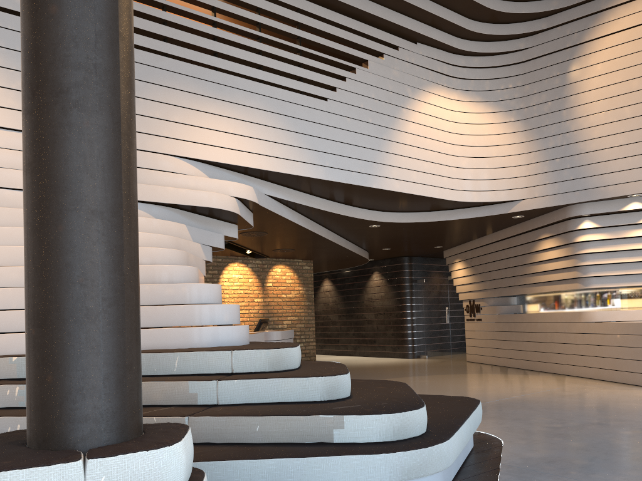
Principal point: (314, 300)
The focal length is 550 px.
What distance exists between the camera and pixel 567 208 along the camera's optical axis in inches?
333

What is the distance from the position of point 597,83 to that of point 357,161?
3.81 m

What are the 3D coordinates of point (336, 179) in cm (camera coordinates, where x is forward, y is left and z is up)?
(717, -28, 157)

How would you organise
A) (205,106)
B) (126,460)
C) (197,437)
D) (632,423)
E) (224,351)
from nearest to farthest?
(126,460) < (197,437) < (224,351) < (632,423) < (205,106)

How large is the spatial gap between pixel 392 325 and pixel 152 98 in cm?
1032

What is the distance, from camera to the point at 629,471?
3.73 metres

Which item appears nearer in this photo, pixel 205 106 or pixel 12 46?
pixel 12 46

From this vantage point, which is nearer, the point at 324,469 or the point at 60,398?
the point at 60,398

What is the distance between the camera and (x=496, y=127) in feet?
28.9

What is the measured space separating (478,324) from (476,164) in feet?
15.1

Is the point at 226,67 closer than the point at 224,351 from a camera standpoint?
No

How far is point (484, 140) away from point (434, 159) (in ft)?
3.50

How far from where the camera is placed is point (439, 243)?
487 inches

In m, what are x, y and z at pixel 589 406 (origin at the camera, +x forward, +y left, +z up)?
(6.33, -3.15, -1.21)

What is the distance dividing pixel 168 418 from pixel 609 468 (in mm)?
2981

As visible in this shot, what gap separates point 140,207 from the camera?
18.2ft

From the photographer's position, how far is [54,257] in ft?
5.85

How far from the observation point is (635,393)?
7153 millimetres

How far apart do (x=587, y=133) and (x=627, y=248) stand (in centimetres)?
183

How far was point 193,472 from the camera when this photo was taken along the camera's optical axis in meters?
2.10

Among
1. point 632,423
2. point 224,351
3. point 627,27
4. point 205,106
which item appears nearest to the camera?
point 224,351

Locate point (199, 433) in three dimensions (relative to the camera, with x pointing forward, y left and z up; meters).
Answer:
(3.29, 0.68, -0.80)

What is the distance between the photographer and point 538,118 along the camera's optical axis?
28.0ft
